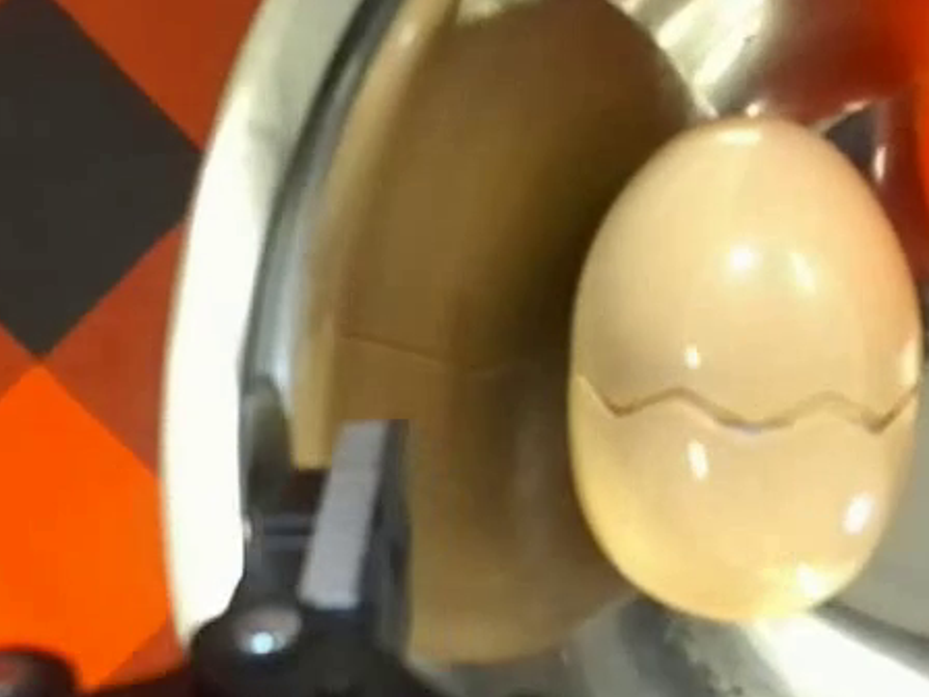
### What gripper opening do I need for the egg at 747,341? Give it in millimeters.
42 millimetres

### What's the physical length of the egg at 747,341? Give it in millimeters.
61 millimetres

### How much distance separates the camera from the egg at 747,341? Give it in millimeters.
174 millimetres

